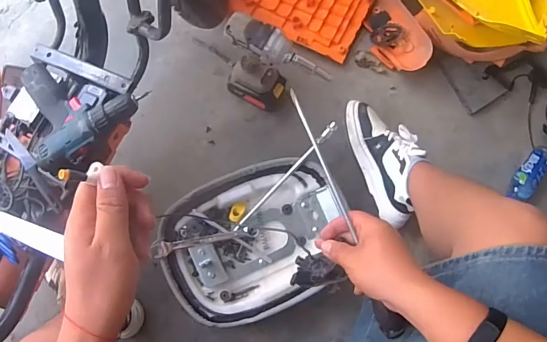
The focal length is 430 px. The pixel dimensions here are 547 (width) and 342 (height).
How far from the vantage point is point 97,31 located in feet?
2.153

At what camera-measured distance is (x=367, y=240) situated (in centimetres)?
44.0

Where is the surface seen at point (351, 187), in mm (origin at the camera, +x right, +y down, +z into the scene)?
(171, 36, 935)

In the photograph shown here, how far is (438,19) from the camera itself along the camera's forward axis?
0.809 meters

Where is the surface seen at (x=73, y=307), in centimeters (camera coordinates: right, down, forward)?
(-14.8, 10.0, 28.1)

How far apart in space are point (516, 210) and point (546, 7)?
2.272ft

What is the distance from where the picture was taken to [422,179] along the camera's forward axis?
30.66 inches

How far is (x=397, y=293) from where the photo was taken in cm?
40.3

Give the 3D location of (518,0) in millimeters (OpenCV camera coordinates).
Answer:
(546, -387, 793)

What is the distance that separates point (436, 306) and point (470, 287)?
0.088 metres

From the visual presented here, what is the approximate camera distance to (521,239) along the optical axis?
1.344 feet

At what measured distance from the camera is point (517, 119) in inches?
43.04

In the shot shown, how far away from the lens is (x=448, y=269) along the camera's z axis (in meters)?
0.470

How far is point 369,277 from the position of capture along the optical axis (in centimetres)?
42.1

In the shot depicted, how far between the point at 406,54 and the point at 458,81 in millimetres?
162
